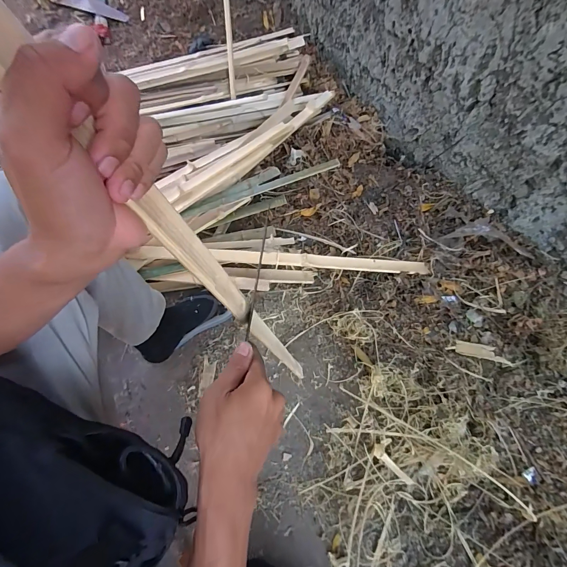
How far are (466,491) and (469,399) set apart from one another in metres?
0.172

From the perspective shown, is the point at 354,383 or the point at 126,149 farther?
the point at 354,383

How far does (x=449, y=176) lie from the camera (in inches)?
34.47

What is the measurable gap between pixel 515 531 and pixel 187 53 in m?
1.521

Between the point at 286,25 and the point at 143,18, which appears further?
the point at 143,18

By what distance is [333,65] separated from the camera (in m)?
1.037

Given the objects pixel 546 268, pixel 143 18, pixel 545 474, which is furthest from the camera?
pixel 143 18

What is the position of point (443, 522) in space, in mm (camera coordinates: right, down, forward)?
(319, 476, 627)

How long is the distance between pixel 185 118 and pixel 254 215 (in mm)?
359

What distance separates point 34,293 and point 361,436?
0.670 m

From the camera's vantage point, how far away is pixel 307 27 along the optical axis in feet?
3.499

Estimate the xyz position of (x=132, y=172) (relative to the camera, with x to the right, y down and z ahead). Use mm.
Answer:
(-89, -66, 186)

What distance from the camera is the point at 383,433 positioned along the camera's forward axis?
0.671m

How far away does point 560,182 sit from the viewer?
25.72 inches

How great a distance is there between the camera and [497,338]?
70.2 cm

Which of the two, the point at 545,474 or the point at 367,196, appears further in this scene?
the point at 367,196

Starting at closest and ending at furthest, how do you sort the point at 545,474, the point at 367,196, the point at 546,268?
the point at 545,474 < the point at 546,268 < the point at 367,196

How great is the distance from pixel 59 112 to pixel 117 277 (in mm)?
421

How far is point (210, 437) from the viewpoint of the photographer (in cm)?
28.5

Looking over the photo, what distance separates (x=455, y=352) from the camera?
2.307 feet

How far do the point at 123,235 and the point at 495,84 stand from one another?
820 millimetres

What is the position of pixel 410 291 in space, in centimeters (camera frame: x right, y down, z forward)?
(31.9, 2.0, 78.8)

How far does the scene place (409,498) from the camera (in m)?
0.654
